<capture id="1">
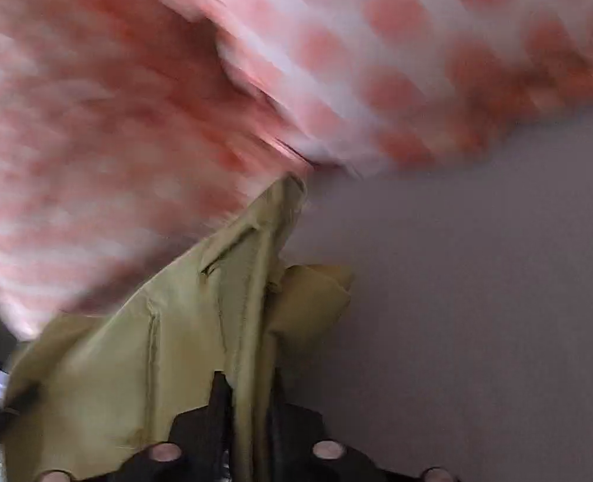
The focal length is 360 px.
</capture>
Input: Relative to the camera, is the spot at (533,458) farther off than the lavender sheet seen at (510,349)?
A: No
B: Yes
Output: A
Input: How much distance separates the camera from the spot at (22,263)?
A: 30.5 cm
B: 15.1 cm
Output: A
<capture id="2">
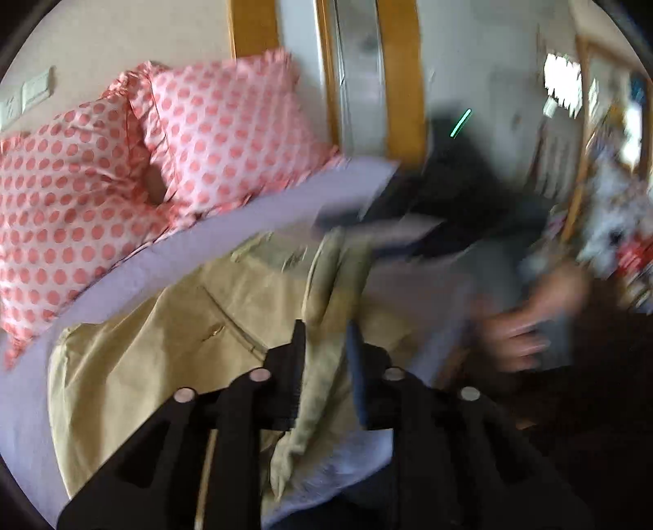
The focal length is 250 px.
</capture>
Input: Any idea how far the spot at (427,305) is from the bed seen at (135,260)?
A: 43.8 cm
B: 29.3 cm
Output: A
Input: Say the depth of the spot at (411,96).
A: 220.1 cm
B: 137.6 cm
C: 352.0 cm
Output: B
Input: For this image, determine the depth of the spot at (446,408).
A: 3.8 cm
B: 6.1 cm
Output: B
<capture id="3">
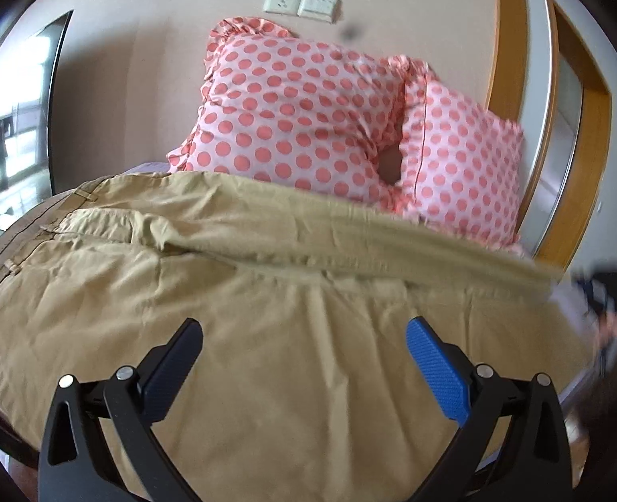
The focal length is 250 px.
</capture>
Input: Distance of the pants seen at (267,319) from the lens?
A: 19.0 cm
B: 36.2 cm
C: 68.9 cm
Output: A
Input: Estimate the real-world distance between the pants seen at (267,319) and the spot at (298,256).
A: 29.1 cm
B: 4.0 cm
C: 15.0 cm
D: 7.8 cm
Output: D
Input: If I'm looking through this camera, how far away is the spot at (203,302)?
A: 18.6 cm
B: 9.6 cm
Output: A
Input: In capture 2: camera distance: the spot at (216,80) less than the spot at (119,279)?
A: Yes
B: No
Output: B
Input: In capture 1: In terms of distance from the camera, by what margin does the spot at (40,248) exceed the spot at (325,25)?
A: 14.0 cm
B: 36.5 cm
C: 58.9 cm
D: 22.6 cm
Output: A
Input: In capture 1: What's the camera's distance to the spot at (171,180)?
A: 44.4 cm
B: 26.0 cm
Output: B
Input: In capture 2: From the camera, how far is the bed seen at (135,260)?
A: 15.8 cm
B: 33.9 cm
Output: B
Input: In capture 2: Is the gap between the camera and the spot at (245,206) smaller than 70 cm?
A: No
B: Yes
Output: B
